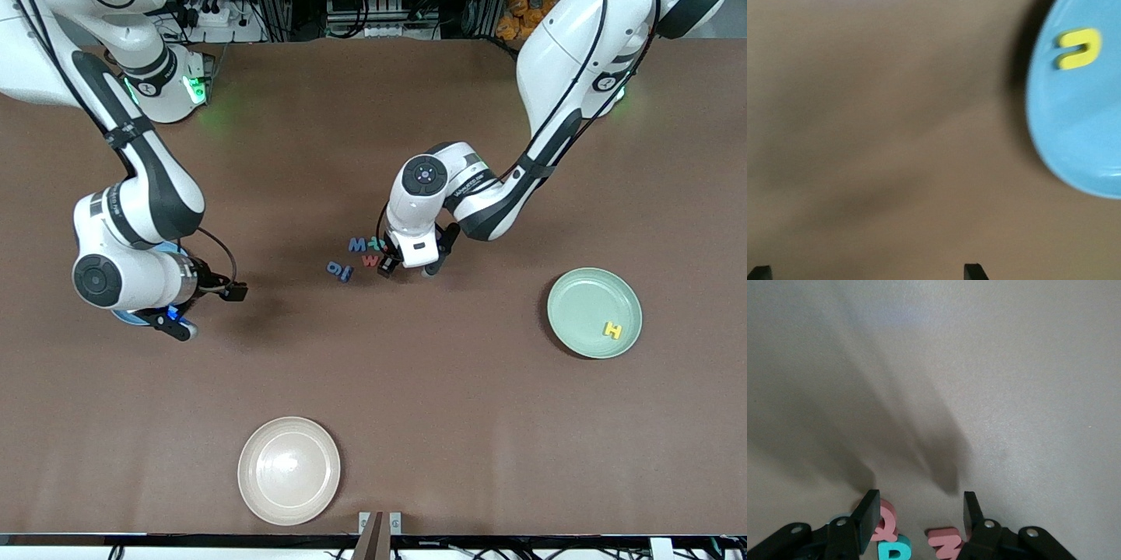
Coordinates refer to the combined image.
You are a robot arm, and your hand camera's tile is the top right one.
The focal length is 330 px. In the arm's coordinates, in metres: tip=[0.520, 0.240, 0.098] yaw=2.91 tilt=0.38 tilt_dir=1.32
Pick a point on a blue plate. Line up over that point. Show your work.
Blue plate: pixel (1114, 109)
Going straight down, the gripper lands at: (876, 165)
Error right in the picture ≈ 0.173 m
Error up in the picture ≈ 0.047 m
Picture right, in the arm's axes = (cos(yaw), sin(yaw)) = (cos(2.91), sin(2.91)) = (-0.973, 0.230)
Picture up, in the arm's axes = (-sin(yaw), cos(yaw)) = (-0.230, -0.973)
Move = error right × picture right + error up × picture up = 0.173 × (-0.973, 0.230) + 0.047 × (-0.230, -0.973) = (-0.179, -0.006) m
Target = tip + move = (0.520, 0.240) + (-0.179, -0.006) = (0.341, 0.234) m
Length of the move = √((-0.179)² + (-0.006)²) = 0.179 m
Lined up before moving (within 0.02 m)? 0.179 ≥ 0.02, so no
